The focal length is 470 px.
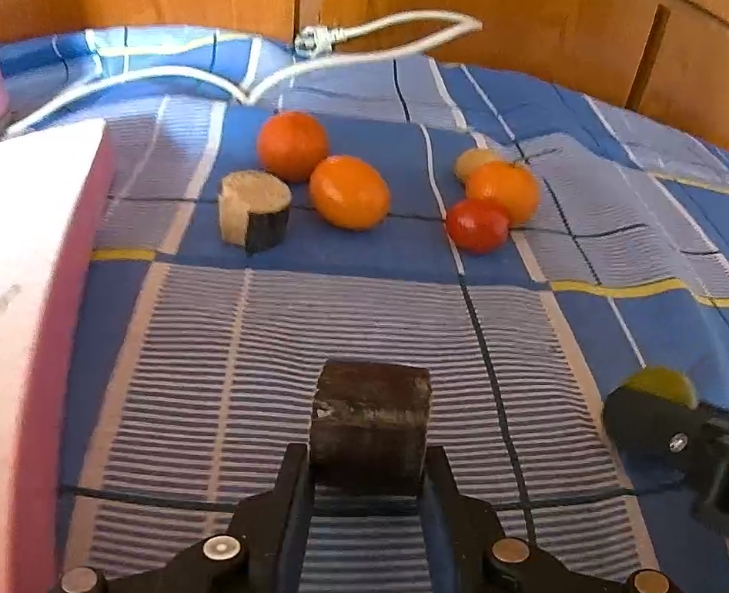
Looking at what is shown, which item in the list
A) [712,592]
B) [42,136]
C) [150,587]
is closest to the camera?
[150,587]

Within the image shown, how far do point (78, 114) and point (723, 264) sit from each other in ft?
1.556

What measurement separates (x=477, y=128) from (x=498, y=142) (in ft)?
0.074

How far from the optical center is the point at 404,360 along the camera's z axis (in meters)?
0.171

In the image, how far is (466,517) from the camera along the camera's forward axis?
8.7 cm

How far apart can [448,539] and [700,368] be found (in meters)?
0.181

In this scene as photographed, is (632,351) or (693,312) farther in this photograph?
(693,312)

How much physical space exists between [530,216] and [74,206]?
0.725 ft

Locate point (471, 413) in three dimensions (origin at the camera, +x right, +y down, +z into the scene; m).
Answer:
(0.037, 0.040, 0.157)

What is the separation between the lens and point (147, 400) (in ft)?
0.467

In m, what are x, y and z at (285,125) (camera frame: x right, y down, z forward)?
(-0.042, -0.091, 0.237)

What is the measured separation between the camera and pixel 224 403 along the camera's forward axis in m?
0.147

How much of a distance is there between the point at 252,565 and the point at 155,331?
11.5 cm

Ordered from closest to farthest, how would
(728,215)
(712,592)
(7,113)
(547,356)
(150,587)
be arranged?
(150,587), (712,592), (547,356), (7,113), (728,215)

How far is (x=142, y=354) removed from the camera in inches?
6.14

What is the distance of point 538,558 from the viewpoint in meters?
0.071

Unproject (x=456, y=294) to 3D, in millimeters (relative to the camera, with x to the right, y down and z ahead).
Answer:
(40, -1, 203)

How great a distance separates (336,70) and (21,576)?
401 millimetres

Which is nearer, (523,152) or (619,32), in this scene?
(523,152)

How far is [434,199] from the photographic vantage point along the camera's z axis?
0.259 meters

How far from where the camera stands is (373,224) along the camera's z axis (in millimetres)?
222

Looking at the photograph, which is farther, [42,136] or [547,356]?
[42,136]

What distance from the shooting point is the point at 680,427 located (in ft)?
0.360
